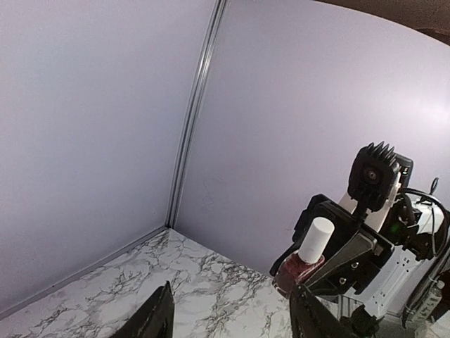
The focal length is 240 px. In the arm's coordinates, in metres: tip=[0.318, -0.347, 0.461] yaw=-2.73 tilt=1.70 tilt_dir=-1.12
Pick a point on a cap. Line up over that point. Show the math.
Cap: at (320, 230)
Where the gripper would land: below the picture
Error right in the picture ≈ 0.054 m
Error up in the picture ≈ 0.052 m
Picture right, in the arm's axes = (cos(yaw), sin(yaw)) = (cos(-2.73), sin(-2.73)) = (-0.916, -0.400)
Picture up, in the arm's axes = (-sin(yaw), cos(yaw)) = (0.400, -0.916)
Move = error right · picture right + error up · picture up = 0.054 · (-0.916, -0.400) + 0.052 · (0.400, -0.916) = (-0.029, -0.069) m
New position = tip + move = (0.318, -0.347) + (-0.029, -0.069) = (0.289, -0.416) m
Length of the move = √((-0.029)² + (-0.069)²) = 0.075 m
Lined up before moving (within 0.02 m)? 0.075 ≥ 0.02, so no
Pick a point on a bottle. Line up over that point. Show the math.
Bottle: at (304, 262)
Where the gripper would land: below the picture
Error right in the picture ≈ 0.057 m
Error up in the picture ≈ 0.057 m
Picture right, in the arm's axes = (cos(yaw), sin(yaw)) = (cos(-2.73), sin(-2.73)) = (-0.916, -0.400)
Picture up, in the arm's axes = (-sin(yaw), cos(yaw)) = (0.400, -0.916)
Move = error right · picture right + error up · picture up = 0.057 · (-0.916, -0.400) + 0.057 · (0.400, -0.916) = (-0.029, -0.075) m
New position = tip + move = (0.318, -0.347) + (-0.029, -0.075) = (0.289, -0.422) m
Length of the move = √((-0.029)² + (-0.075)²) = 0.080 m
Lined up before moving (within 0.02 m)? 0.080 ≥ 0.02, so no
